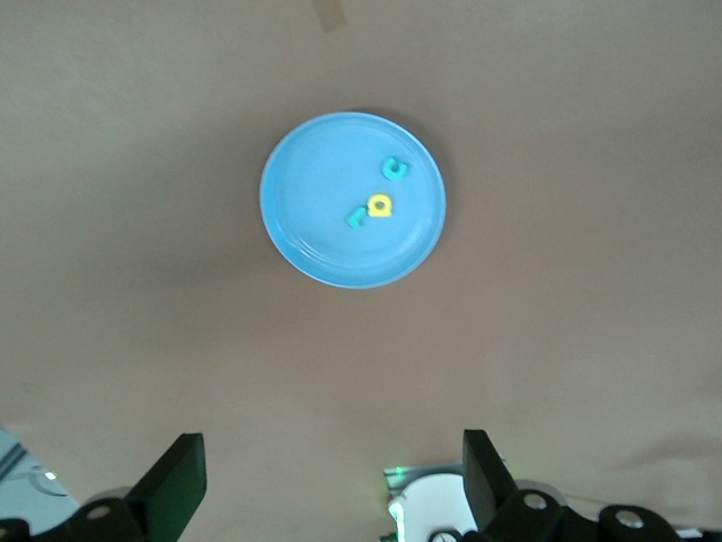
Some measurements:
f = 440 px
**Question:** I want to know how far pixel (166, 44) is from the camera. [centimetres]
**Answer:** 42.0 centimetres

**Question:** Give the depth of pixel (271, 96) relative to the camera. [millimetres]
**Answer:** 439 millimetres

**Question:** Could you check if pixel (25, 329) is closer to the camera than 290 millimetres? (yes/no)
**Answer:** no

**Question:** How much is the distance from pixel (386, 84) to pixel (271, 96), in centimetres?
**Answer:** 11.6 centimetres

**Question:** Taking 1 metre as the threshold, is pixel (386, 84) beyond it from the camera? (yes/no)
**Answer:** no

